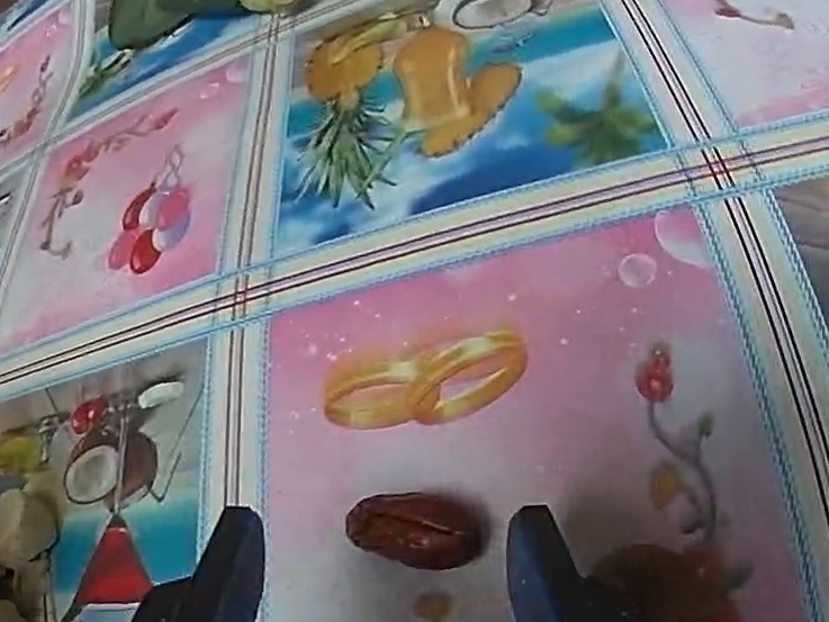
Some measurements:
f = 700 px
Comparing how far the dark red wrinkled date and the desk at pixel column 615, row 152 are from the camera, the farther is the desk.
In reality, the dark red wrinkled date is 1.7 centimeters wide.
